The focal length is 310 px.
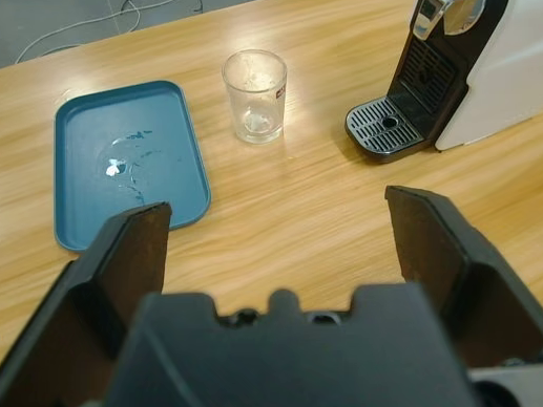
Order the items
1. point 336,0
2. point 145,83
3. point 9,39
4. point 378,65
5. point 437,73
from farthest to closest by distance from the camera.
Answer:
1. point 9,39
2. point 336,0
3. point 378,65
4. point 145,83
5. point 437,73

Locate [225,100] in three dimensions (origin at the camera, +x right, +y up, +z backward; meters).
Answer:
(-0.065, 0.145, -0.454)

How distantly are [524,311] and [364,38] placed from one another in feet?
1.819

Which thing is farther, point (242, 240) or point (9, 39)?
point (9, 39)

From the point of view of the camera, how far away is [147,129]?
424mm

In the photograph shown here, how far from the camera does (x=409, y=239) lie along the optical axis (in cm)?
10.5

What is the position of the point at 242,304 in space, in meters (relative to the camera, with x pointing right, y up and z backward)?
(-0.030, -0.102, -0.306)

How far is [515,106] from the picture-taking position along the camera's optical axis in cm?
37.6

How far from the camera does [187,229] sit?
35.1 centimetres

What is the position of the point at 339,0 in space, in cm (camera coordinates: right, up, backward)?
(12.2, 36.0, -57.9)

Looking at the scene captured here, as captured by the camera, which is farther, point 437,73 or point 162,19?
point 162,19

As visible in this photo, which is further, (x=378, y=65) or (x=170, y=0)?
(x=170, y=0)

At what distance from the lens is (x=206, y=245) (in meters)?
0.339

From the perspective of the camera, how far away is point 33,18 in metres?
1.904

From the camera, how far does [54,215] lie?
349 mm

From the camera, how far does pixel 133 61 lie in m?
0.496

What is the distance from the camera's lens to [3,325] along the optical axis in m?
0.298

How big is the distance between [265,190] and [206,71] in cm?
22.9

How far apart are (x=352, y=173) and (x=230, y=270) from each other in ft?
0.621

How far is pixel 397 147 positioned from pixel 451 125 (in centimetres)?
6.0

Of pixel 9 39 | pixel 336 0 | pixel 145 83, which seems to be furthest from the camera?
pixel 9 39

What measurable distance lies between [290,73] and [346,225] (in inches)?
10.21
